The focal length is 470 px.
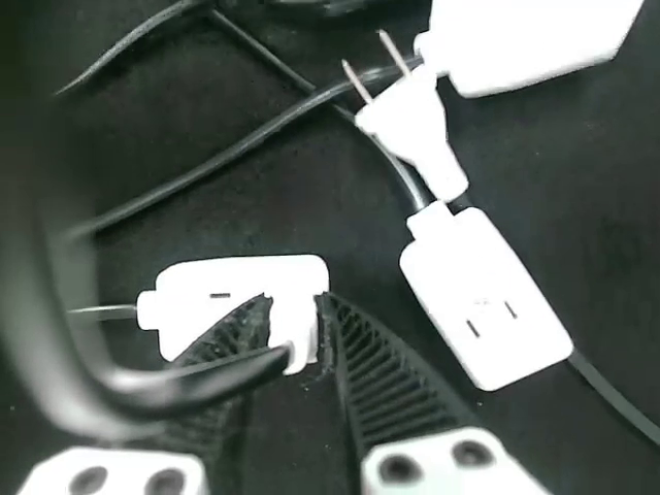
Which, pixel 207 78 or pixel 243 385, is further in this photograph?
pixel 207 78

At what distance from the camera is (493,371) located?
136mm

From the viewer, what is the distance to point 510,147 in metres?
0.151

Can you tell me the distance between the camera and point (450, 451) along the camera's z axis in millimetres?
79

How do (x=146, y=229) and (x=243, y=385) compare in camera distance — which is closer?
(x=243, y=385)

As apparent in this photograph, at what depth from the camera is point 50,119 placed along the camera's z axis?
0.143 meters

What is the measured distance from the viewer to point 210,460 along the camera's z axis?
0.077m

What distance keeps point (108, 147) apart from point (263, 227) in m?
0.053

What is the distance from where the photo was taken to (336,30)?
0.471ft

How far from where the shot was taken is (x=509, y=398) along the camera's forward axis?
0.161 m

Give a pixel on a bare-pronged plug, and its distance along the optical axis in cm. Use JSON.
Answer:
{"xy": [407, 119], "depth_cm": 13.5}

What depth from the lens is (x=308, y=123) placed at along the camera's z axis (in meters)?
0.147

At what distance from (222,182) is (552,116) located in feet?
0.352

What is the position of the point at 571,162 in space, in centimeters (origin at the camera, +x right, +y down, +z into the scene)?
(8.0, -2.6, 15.3)

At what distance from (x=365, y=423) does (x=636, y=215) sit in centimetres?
12.6

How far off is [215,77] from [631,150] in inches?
5.34

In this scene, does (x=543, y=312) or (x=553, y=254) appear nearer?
(x=543, y=312)

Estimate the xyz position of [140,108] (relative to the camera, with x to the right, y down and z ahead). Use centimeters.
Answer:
(-5.6, -4.0, 14.4)
